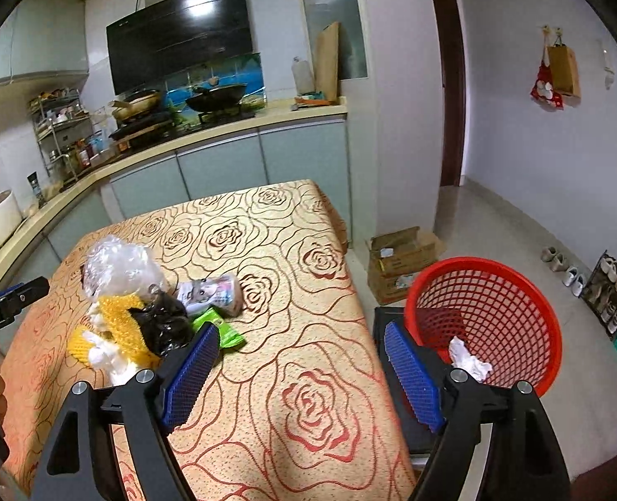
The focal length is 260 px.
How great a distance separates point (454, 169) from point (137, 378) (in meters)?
2.484

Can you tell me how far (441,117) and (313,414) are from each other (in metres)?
1.049

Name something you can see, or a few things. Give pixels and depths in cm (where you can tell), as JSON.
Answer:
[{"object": "printed packet", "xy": [214, 295], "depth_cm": 23.5}, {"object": "white tissue", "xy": [468, 360], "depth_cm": 29.9}, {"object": "cardboard box", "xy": [402, 262], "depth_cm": 98.3}, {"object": "red basket", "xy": [487, 319], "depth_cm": 30.0}, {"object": "green wrapper", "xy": [223, 328]}, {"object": "plastic bag", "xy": [119, 267], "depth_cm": 21.1}]

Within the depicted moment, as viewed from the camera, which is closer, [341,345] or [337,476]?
[337,476]

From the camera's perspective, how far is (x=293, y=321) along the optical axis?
0.241 metres

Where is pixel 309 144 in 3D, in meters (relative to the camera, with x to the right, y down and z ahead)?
(0.005, -0.460, 1.040)

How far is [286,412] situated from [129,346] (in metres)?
0.142

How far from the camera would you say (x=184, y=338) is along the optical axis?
0.617 feet

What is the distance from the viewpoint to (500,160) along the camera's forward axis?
1.527 meters

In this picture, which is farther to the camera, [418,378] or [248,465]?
[248,465]

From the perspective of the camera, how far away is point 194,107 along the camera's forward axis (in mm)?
999

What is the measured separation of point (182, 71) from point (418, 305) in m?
1.645

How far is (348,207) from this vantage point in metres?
1.274

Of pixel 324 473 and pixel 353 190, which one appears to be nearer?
pixel 324 473

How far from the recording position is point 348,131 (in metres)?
1.025

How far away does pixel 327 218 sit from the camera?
1.292 feet

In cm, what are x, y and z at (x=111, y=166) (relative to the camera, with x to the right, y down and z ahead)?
(-87.2, -38.7, 83.4)

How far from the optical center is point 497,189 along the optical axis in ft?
5.466
